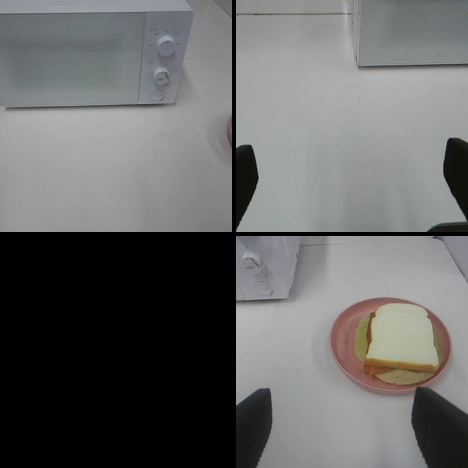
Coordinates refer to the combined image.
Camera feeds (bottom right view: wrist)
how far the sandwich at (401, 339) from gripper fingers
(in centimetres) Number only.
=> 28.7
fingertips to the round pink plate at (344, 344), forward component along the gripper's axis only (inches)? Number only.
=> 12.3
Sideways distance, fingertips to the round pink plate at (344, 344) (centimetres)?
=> right by 1.1
